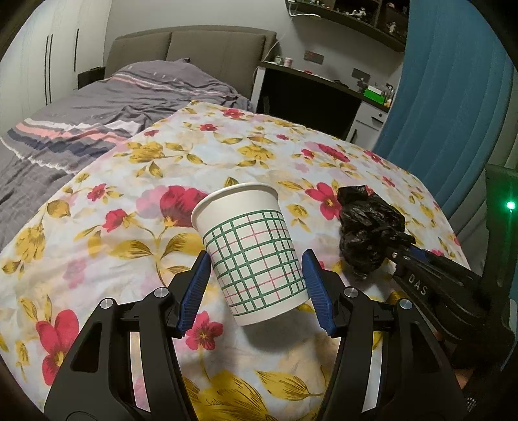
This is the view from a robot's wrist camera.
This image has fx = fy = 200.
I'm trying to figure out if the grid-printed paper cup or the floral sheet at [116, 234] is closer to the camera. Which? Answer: The grid-printed paper cup.
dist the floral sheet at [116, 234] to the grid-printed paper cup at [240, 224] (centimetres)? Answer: 13.9 centimetres.
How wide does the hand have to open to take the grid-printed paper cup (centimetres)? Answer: 4.8 centimetres.
